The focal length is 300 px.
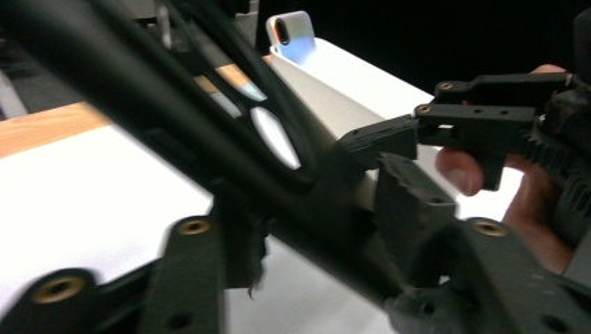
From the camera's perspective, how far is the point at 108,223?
0.27 m

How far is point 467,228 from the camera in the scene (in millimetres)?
69

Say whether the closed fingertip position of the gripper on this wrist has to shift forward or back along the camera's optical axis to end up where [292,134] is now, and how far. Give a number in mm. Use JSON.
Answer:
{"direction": "back", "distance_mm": 17}

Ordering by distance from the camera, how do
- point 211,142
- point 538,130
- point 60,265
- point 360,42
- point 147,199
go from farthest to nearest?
point 360,42 → point 147,199 → point 60,265 → point 538,130 → point 211,142

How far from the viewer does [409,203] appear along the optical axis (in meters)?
0.08

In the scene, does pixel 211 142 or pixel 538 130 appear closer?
pixel 211 142

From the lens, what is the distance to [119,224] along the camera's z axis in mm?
268

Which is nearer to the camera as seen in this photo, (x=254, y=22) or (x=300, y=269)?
(x=300, y=269)

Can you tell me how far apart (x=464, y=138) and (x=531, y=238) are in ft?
0.20

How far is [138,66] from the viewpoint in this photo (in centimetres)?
7.0

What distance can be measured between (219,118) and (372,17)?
997 mm

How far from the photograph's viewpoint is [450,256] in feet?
0.24

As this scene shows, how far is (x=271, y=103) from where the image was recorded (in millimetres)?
95

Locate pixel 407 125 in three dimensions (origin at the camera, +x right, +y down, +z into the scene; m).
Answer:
(0.054, -0.020, 0.146)

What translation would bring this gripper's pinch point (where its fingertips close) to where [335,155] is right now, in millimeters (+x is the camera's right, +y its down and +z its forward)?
(7, -13, 14)

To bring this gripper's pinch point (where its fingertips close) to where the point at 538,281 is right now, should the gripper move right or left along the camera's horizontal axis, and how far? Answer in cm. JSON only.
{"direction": "right", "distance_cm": 3.3}

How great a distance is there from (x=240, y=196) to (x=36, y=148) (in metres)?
0.35

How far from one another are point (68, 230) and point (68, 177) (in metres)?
0.07

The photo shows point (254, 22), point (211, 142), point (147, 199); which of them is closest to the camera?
point (211, 142)

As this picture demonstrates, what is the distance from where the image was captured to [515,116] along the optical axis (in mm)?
128

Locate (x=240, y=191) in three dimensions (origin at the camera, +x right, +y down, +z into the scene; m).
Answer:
(-0.014, 0.006, 0.076)

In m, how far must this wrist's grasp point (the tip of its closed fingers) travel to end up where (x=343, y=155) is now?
0.04

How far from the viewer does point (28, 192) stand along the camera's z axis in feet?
0.91

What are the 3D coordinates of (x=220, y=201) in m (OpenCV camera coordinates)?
(-0.019, 0.008, 0.077)

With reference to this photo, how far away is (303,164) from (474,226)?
0.05 m

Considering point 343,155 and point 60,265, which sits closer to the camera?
point 343,155

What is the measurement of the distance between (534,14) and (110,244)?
86.9 cm
